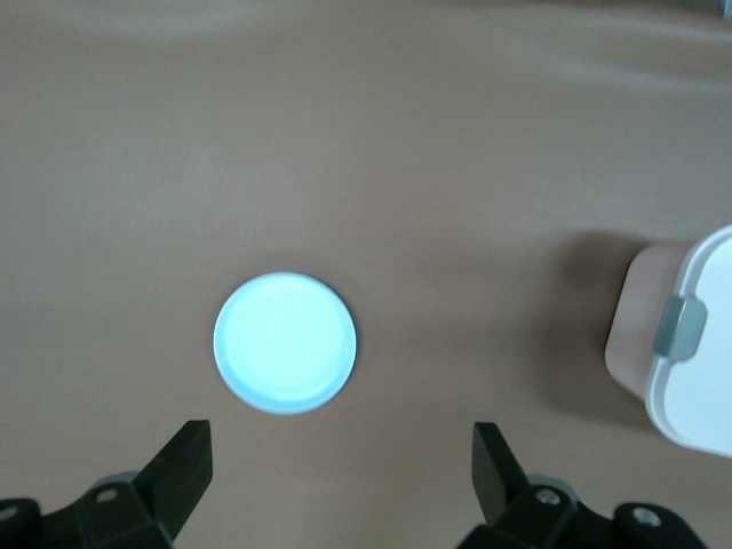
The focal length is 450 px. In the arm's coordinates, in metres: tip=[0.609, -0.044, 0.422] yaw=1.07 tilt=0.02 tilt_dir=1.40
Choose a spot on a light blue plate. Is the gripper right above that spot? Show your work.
Light blue plate: pixel (286, 331)
Where the gripper would land: (355, 300)
Offset right in the picture: about -0.093 m
Offset up in the picture: about -0.039 m
Picture right, in the arm's axes = (cos(yaw), sin(yaw)) = (cos(1.07), sin(1.07)) = (0.480, 0.877)
Picture up, in the arm's axes = (-sin(yaw), cos(yaw)) = (-0.877, 0.480)
Move = offset right * picture right + offset up * picture up = -0.093 * (0.480, 0.877) + (-0.039) * (-0.877, 0.480) = (-0.010, -0.100) m
New position = tip + move = (0.609, -0.044) + (-0.010, -0.100) = (0.599, -0.144) m
Length of the move = sqrt((-0.010)^2 + (-0.100)^2) = 0.100 m
Lined up (within 0.02 m)? 0.100 >= 0.02, so no
